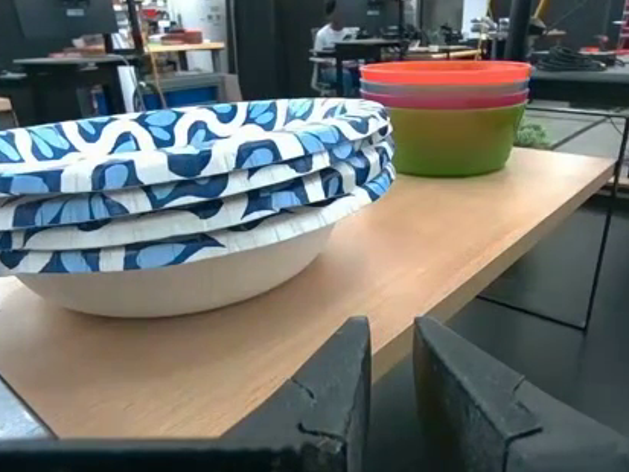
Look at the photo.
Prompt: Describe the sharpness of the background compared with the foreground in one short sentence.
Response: The background looks softer and blurrier than the foreground.

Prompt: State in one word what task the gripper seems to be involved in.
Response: Grasping

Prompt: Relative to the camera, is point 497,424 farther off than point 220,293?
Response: no

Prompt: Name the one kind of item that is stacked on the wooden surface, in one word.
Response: Bowls

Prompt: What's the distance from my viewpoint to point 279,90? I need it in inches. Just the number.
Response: 227.4

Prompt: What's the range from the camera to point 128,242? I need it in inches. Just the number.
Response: 5.4

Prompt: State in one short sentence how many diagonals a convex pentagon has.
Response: A convex pentagon has five diagonals.

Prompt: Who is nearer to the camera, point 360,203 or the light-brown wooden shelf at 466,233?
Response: point 360,203

